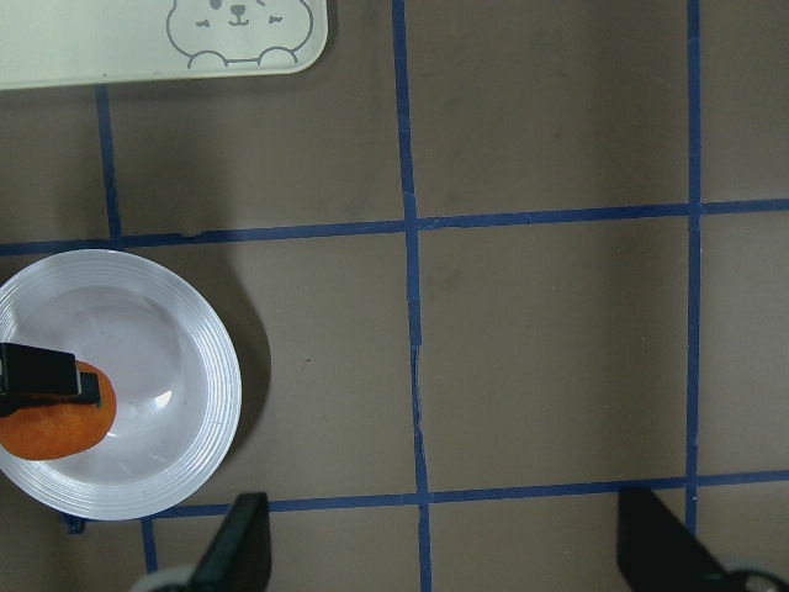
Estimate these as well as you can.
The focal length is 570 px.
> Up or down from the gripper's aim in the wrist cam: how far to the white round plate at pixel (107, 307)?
Up by 0.5 inches.
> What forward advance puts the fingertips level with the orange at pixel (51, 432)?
8.7 inches.
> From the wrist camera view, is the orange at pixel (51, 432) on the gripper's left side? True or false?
True.
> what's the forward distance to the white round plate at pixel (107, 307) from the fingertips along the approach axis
12.3 inches.
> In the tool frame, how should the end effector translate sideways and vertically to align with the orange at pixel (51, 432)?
Left by 9.8 inches; down by 2.4 inches.
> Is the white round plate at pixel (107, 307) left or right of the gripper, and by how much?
Left by 9.9 inches.
